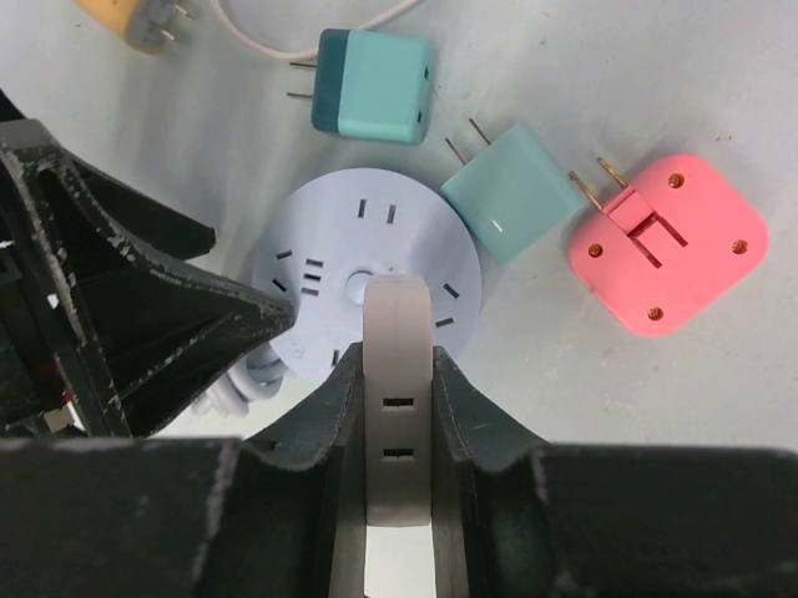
**Question:** From the camera, how far is the white plug at (399,411)? Reply in plain English.
**Answer:** The distance from the camera to the white plug at (399,411) comes out to 11.5 cm.

**Question:** From the camera, how far is the two-tone teal plug at (372,85)? Reply in plain English.
**Answer:** The distance from the camera to the two-tone teal plug at (372,85) comes out to 19.6 cm.

**Question:** From the camera, how far is the pink adapter? Reply in plain English.
**Answer:** The distance from the camera to the pink adapter comes out to 19.4 cm.

**Question:** From the camera, how far is the socket? Reply in plain English.
**Answer:** The distance from the camera to the socket comes out to 20.6 cm.

**Question:** From the camera, how far is the light teal plug at (511,189)? Reply in plain English.
**Answer:** The distance from the camera to the light teal plug at (511,189) comes out to 19.2 cm.

**Question:** What's the as-the-crow-flies distance from the socket at (362,262) to the pink adapter at (661,243)? Reply in plain English.
**Answer:** The pink adapter lies at a distance from the socket of about 12.1 cm.

**Question:** To pick up the light teal plug at (511,189), how wide is it across? Reply in plain English.
**Answer:** A gripper closing on the light teal plug at (511,189) needs an opening of about 4.1 cm.

